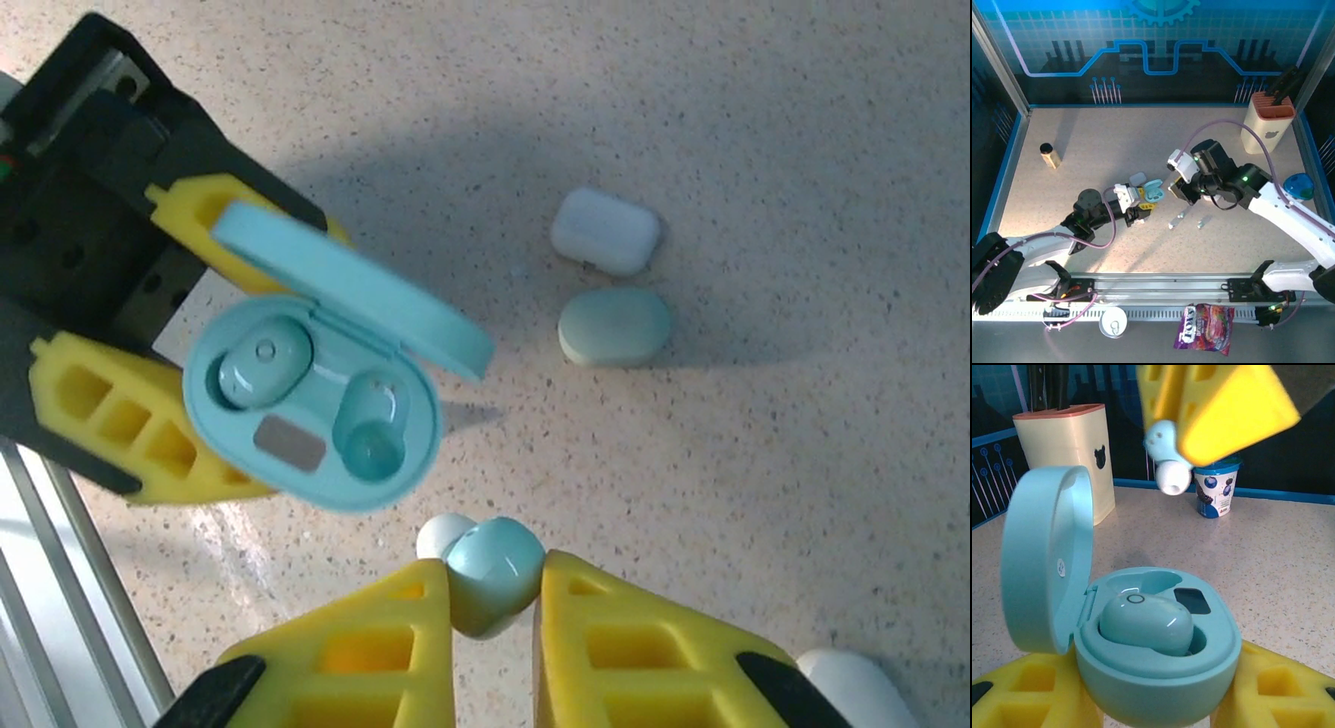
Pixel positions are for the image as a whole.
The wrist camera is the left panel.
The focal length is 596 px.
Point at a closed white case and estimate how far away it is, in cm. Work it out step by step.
Pixel: (607, 231)
Endpoints: (557, 214), (653, 252)
Size in the image = sqrt((653 - 557)**2 + (252 - 214)**2) = 103 px
True size ~ 6.1 cm
Depth = focal length * true size / size in the image = 596 * 6.1 / 103 = 35.3 cm
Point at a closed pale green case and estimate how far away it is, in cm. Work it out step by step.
Pixel: (613, 327)
Endpoints: (559, 327), (670, 327)
Size in the image = 670 - 559 = 111 px
True size ~ 6.0 cm
Depth = focal length * true size / size in the image = 596 * 6.0 / 111 = 32.2 cm
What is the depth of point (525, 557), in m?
0.085
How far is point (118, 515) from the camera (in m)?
0.331
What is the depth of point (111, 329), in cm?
17.0
